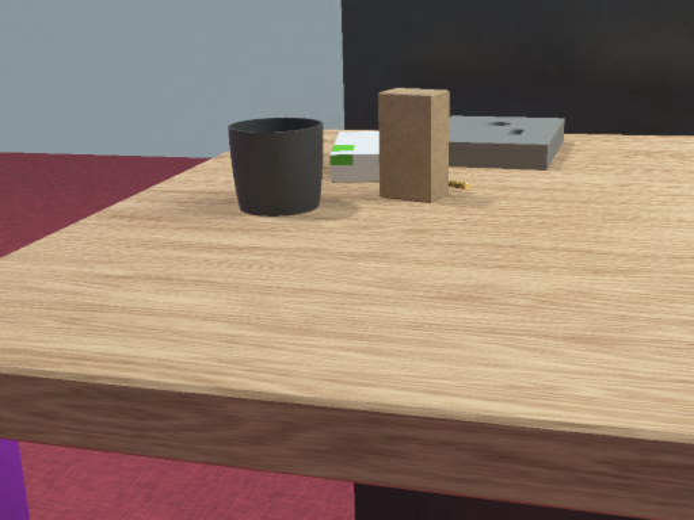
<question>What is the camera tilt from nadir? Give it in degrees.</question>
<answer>73°.</answer>
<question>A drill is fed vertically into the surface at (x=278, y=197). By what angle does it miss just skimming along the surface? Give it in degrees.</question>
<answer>7°.</answer>
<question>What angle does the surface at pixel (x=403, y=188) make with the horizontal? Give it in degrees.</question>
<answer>90°.</answer>
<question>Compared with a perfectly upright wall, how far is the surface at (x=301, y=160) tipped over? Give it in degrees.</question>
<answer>3°.</answer>
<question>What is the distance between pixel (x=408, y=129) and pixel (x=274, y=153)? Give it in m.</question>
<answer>0.08 metres.</answer>
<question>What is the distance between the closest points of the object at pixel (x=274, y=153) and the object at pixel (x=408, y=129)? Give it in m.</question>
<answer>0.03 metres.</answer>
